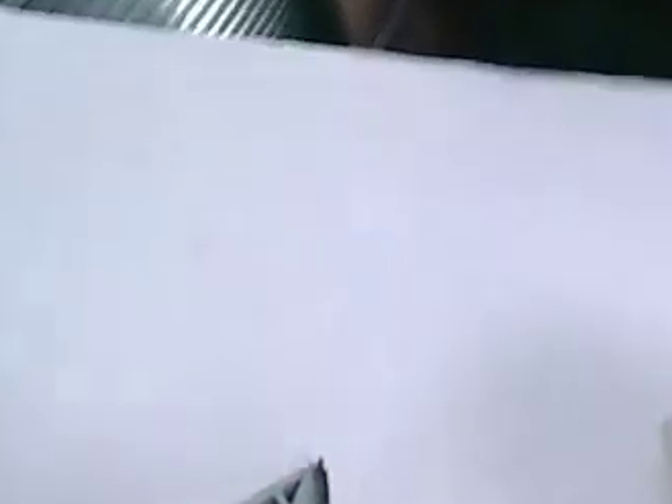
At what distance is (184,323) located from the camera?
364 mm

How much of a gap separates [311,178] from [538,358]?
123 mm

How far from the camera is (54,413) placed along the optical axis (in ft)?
1.128

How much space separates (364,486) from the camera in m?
0.323

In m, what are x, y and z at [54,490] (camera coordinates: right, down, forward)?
(-0.099, 0.084, 0.327)

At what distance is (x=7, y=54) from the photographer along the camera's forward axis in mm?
451

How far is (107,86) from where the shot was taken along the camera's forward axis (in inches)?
17.16

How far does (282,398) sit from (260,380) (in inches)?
0.46

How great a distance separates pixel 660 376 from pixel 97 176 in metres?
0.247

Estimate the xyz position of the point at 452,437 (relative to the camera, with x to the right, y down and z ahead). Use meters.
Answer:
(0.042, 0.068, 0.334)

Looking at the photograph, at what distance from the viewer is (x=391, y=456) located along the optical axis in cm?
33.0

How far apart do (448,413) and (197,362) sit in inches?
3.84

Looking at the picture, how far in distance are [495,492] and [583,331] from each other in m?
0.076

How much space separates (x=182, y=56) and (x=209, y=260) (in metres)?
0.116

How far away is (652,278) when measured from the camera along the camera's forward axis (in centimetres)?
36.3

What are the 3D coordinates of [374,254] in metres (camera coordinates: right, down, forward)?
(0.016, 0.001, 0.377)

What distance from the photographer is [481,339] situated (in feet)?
1.168

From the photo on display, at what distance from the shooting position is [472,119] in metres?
0.410
